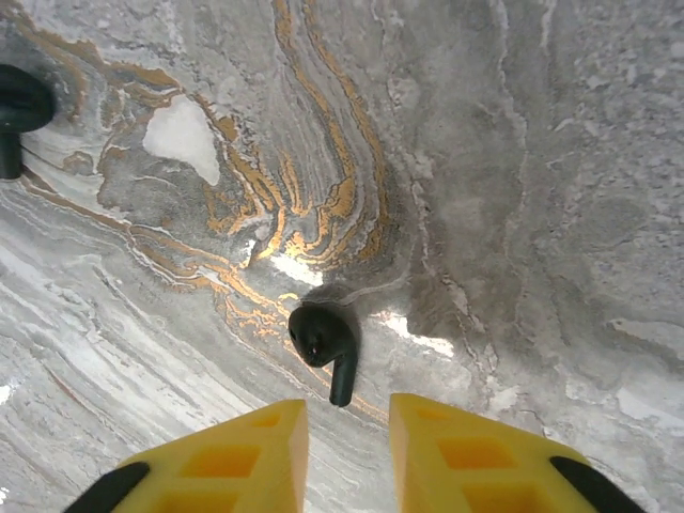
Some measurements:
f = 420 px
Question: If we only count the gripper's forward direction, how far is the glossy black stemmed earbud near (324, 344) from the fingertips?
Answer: Still 0.017 m.

